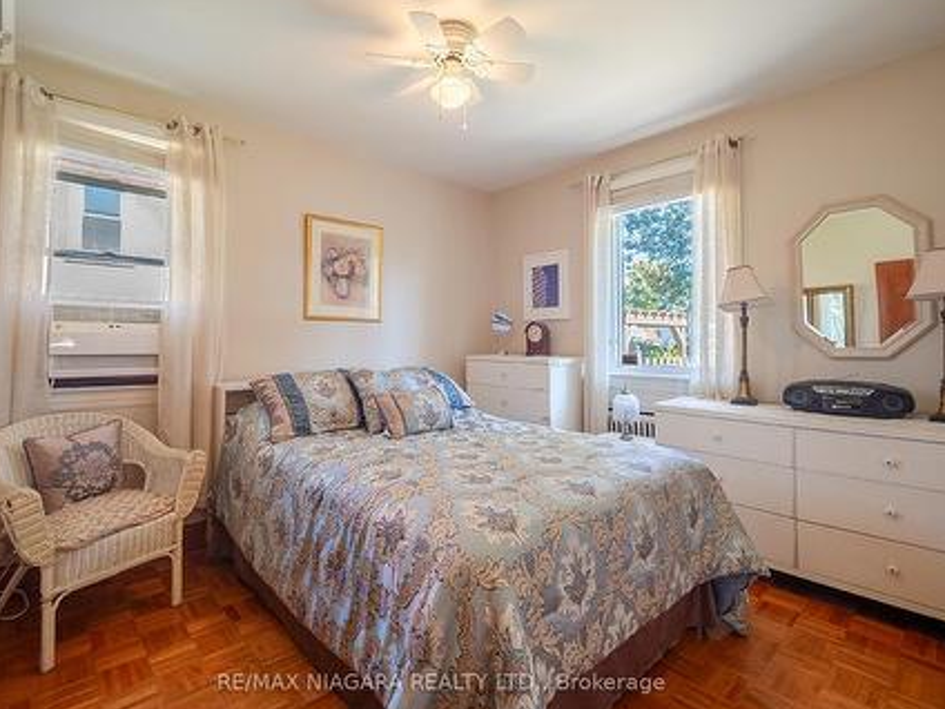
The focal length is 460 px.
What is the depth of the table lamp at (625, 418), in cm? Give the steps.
Endpoints: (624, 390), (626, 440)
Real size ≈ 32.9 cm
Size in the image = √((626 - 624)² + (440 - 390)²) = 50 px
Depth = focal length · real size / size in the image = 460 · 32.9 / 50 = 302.7 cm
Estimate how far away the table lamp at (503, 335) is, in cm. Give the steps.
Endpoints: (502, 310), (502, 354)
Real size ≈ 39.5 cm
Size in the image = 354 - 310 = 44 px
Depth = focal length · real size / size in the image = 460 · 39.5 / 44 = 413.0 cm
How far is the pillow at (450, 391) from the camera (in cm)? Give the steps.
Endpoints: (430, 368), (462, 412)
Real size ≈ 35.1 cm
Size in the image = √((462 - 430)² + (412 - 368)²) = 54 px
Depth = focal length · real size / size in the image = 460 · 35.1 / 54 = 299.0 cm
